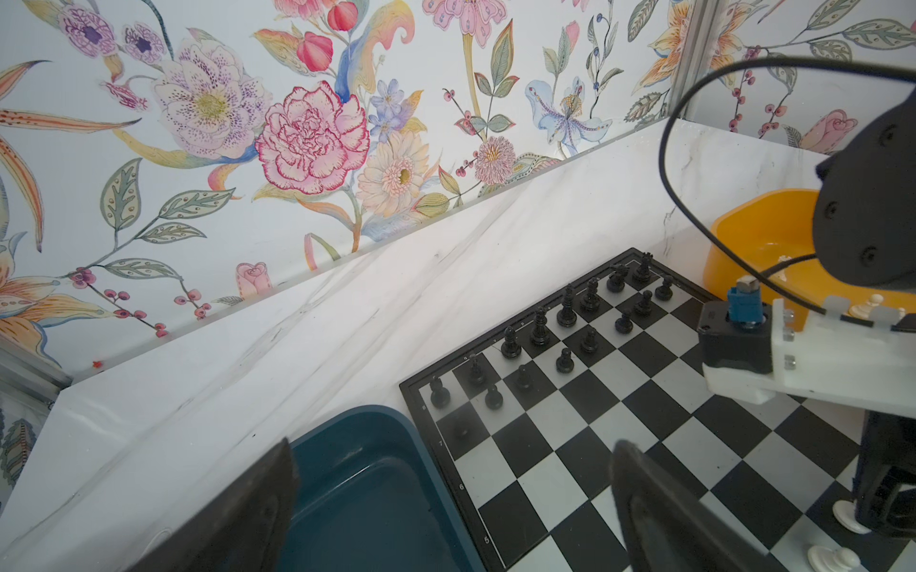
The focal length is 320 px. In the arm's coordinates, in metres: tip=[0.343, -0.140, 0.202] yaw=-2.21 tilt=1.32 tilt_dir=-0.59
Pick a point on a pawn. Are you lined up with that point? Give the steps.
Pawn: at (663, 292)
Where the gripper would land if lowered straight down: below the image
Error right in the image ≈ 0.200 m
Error up in the image ≈ 0.206 m
Image right, in the arm's axes = (cos(yaw), sin(yaw)) = (cos(-2.21), sin(-2.21)) = (-0.597, -0.803)
Image up, in the arm's axes = (-sin(yaw), cos(yaw)) = (0.803, -0.597)
Move = error right · image right + error up · image up = 0.200 · (-0.597, -0.803) + 0.206 · (0.803, -0.597) = (0.046, -0.284) m
Goal = tip + move = (0.343, -0.140) + (0.046, -0.284) = (0.389, -0.424) m
Length of the move = √(0.046² + (-0.284)²) = 0.288 m
Lined up (within 0.02 m)? 0.288 ≥ 0.02, so no
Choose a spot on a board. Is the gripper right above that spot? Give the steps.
Board: at (765, 461)
Where the gripper would land if lowered straight down: below the image
Error right in the image ≈ 0.197 m
Error up in the image ≈ 0.053 m
Image right, in the arm's axes = (cos(yaw), sin(yaw)) = (cos(-2.21), sin(-2.21)) = (-0.597, -0.803)
Image up, in the arm's axes = (-sin(yaw), cos(yaw)) = (0.803, -0.597)
Move = error right · image right + error up · image up = 0.197 · (-0.597, -0.803) + 0.053 · (0.803, -0.597) = (-0.075, -0.190) m
Goal = tip + move = (0.343, -0.140) + (-0.075, -0.190) = (0.268, -0.330) m
Length of the move = √((-0.075)² + (-0.190)²) = 0.204 m
Lined up (within 0.02 m)? 0.204 ≥ 0.02, so no
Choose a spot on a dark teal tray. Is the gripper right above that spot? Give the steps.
Dark teal tray: at (377, 517)
Where the gripper would land if lowered straight down: below the image
Error right in the image ≈ -0.089 m
Error up in the image ≈ 0.038 m
Image right, in the arm's axes = (cos(yaw), sin(yaw)) = (cos(-2.21), sin(-2.21)) = (-0.597, -0.803)
Image up, in the arm's axes = (-sin(yaw), cos(yaw)) = (0.803, -0.597)
Move = error right · image right + error up · image up = -0.089 · (-0.597, -0.803) + 0.038 · (0.803, -0.597) = (0.084, 0.049) m
Goal = tip + move = (0.343, -0.140) + (0.084, 0.049) = (0.427, -0.091) m
Length of the move = √(0.084² + 0.049²) = 0.097 m
Lined up (within 0.02 m)? 0.097 ≥ 0.02, so no
